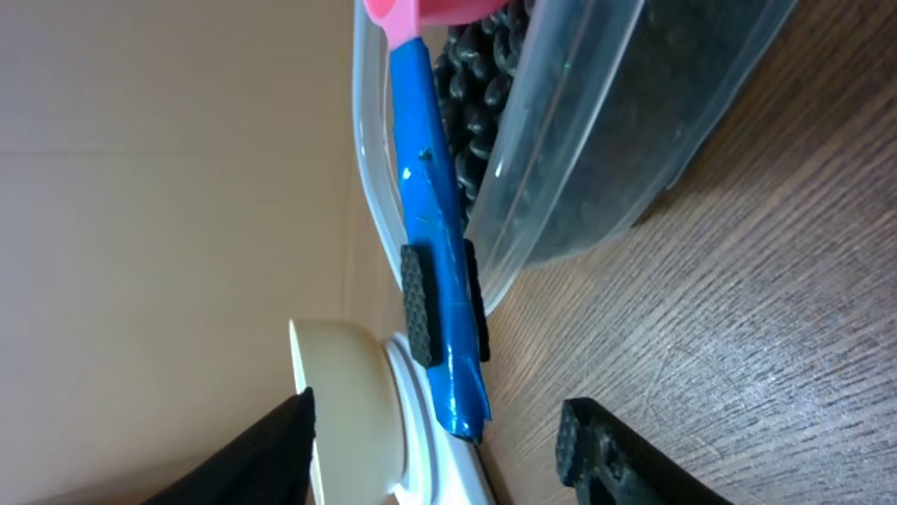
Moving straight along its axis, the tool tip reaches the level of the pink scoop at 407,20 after 3.7 centimeters.
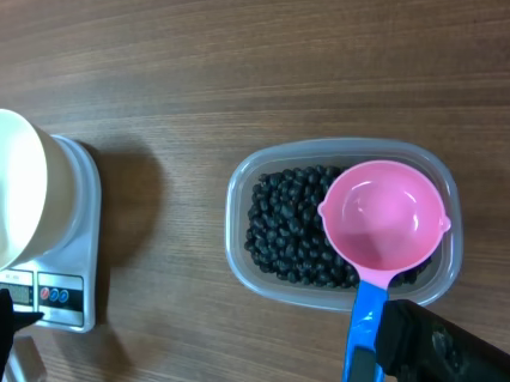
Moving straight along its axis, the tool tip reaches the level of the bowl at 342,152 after 19.7 centimeters.
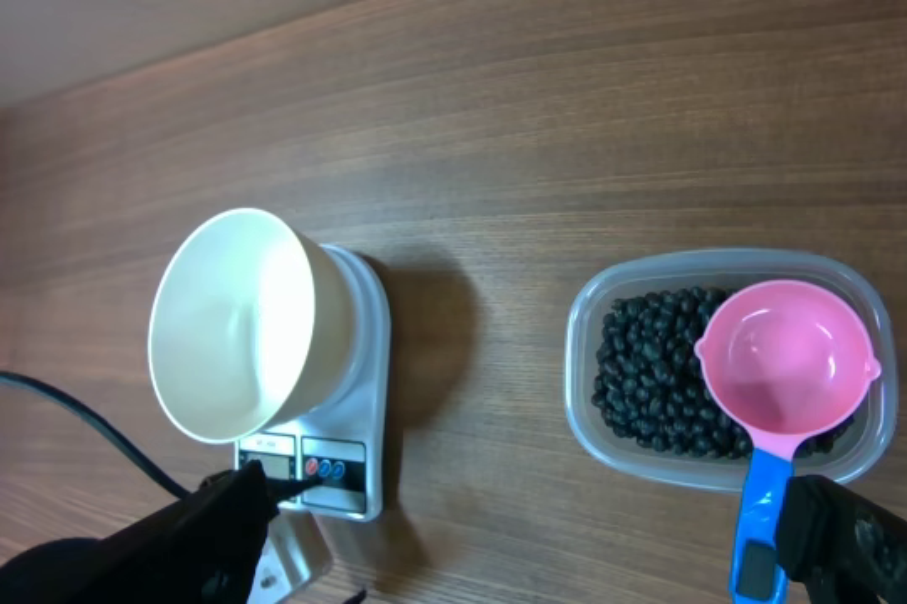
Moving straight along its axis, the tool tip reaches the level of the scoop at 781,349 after 17.2 centimeters.
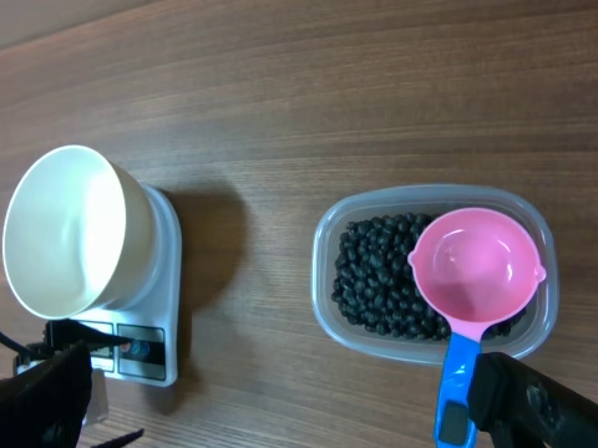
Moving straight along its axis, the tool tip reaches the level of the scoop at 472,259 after 17.2 centimeters.
